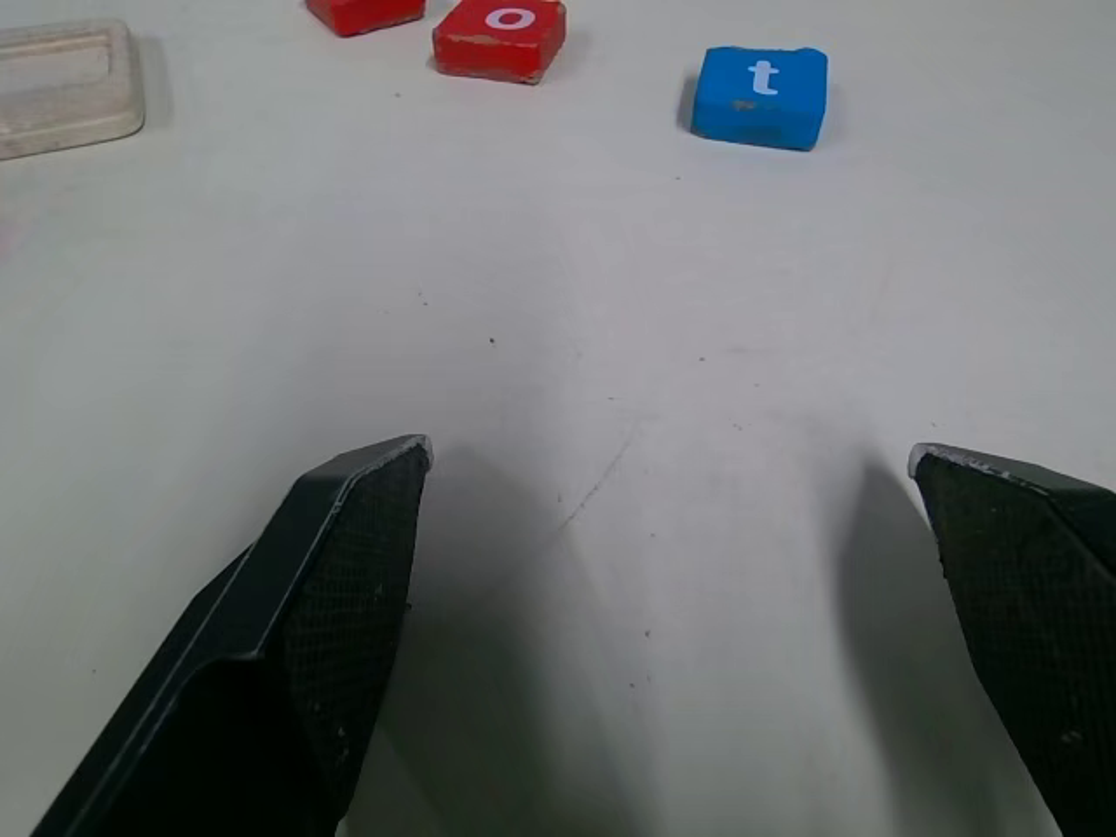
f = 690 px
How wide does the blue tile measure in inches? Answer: approx. 1.2 inches
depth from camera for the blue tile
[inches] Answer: approx. 6.4 inches
